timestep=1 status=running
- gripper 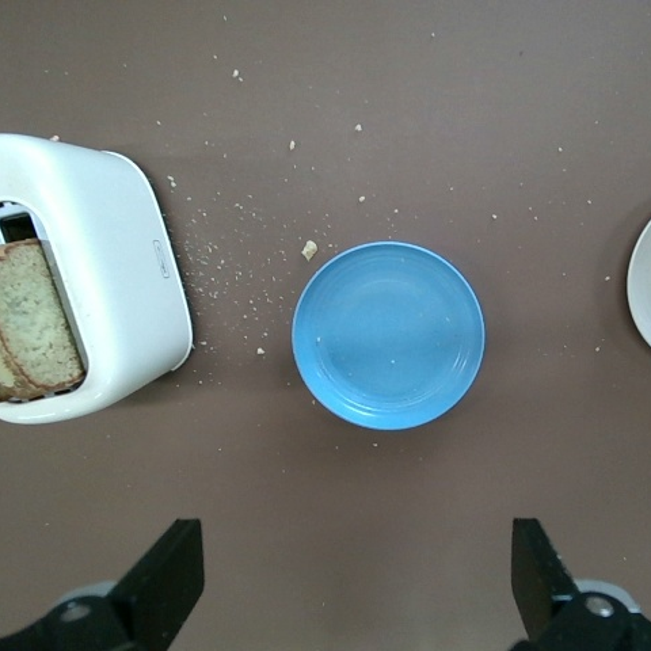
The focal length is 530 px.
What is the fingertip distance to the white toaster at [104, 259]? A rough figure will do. About 0.35 meters from the white toaster at [104, 259].
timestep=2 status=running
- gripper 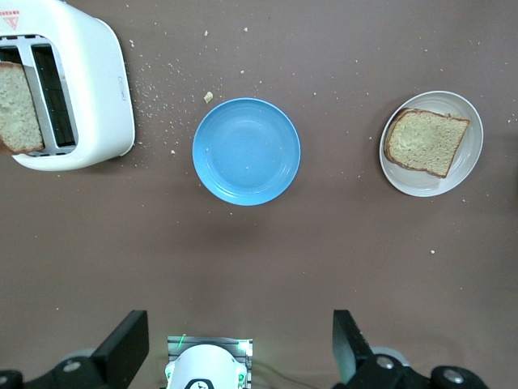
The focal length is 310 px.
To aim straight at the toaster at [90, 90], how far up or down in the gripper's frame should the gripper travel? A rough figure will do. Around 0.18 meters up, I think.
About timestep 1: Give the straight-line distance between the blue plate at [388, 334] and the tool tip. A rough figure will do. 0.40 meters in a straight line.
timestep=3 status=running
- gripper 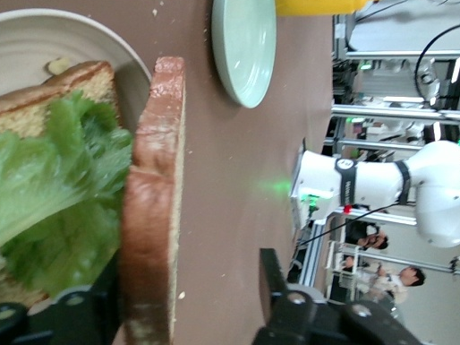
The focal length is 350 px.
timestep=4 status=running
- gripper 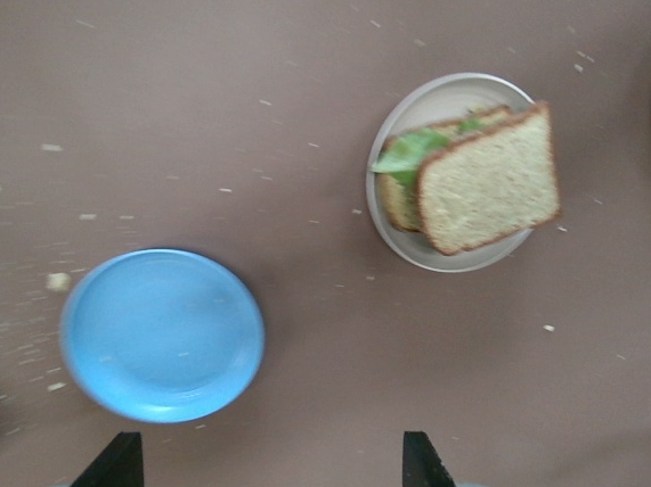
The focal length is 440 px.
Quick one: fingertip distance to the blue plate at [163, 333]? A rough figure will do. 0.34 meters away.
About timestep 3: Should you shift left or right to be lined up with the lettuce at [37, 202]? For the lettuce at [37, 202], it's left.
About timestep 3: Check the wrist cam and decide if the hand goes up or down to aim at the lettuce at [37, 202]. I'd say up.
